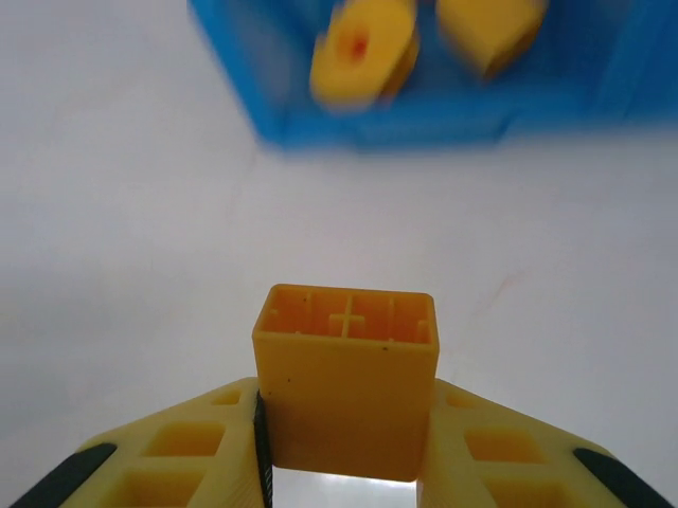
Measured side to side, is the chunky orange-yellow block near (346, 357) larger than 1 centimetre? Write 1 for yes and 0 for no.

1

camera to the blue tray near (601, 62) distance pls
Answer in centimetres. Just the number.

15.0

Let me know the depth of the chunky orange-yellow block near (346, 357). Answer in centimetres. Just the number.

7.6

